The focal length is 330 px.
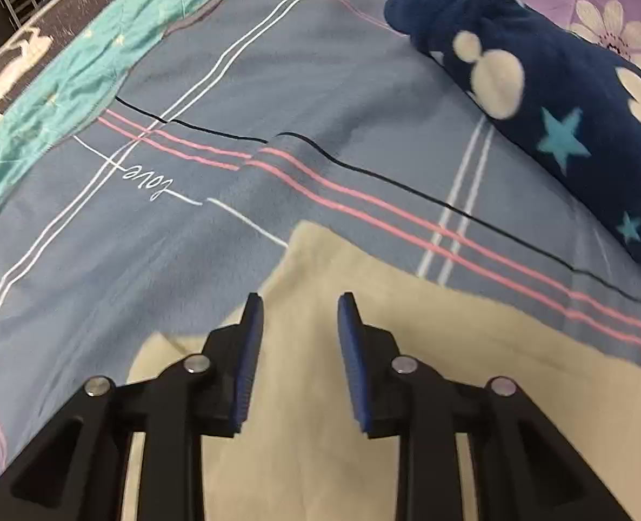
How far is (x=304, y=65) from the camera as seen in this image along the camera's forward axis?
0.328m

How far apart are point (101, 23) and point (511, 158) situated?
573mm

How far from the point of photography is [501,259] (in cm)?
19.2

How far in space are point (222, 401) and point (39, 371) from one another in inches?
8.33

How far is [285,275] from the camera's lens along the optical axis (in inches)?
7.38

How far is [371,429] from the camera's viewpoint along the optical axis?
7.2 centimetres

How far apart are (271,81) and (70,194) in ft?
0.807

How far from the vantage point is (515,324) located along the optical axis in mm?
167

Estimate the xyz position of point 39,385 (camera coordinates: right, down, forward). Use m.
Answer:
(-0.197, 0.100, 0.163)

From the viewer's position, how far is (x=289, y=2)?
35.3cm

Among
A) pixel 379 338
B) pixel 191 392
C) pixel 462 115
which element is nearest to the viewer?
pixel 191 392

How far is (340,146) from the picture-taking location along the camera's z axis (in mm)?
235

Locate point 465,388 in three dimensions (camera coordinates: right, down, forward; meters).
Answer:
(0.039, 0.036, 0.080)

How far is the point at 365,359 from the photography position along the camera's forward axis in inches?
3.56

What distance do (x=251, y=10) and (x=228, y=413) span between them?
0.460 m

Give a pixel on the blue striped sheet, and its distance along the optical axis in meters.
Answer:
(243, 100), 0.302 meters

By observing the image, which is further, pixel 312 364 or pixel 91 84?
pixel 91 84

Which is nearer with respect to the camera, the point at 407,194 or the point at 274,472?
the point at 274,472
